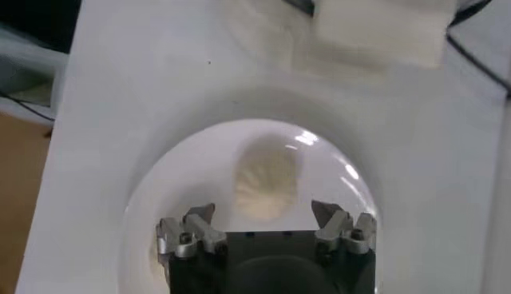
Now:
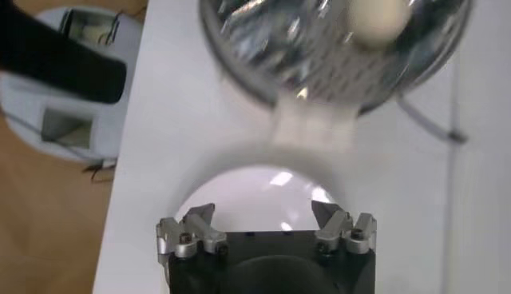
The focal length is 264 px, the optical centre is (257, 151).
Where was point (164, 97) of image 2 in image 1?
[128, 13]
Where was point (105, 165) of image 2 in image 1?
hidden
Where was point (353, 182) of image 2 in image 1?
[377, 143]
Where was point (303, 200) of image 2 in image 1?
[313, 163]
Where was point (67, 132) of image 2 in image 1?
[24, 87]
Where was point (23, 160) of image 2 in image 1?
out of view
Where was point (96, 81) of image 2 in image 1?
[55, 22]
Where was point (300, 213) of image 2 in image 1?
[309, 180]
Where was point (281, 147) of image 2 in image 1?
[286, 92]
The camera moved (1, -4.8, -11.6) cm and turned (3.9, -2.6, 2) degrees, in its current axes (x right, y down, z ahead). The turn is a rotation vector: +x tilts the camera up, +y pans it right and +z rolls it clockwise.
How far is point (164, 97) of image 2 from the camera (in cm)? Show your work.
Same point in image 1: (128, 13)
Lens distortion: small
Without the rotation = (128, 13) rotated by (-3.9, 2.6, -2) degrees = (142, 42)
Shift in y = 42 − 97 = -55 px
Pixels from centre = 42 − 151 = -109 px
Depth = (focal length × move down − pixels from centre × move ahead) ÷ shift = (264 × (-4.8) − (-109) × (-11.6)) ÷ (-55) = (-1267.2 − 1264.4) ÷ (-55) = -2531.6 ÷ (-55) = 46.0 cm
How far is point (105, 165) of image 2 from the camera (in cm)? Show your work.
Same point in image 1: hidden, so can't triangulate
Depth ≈ 98.1 cm
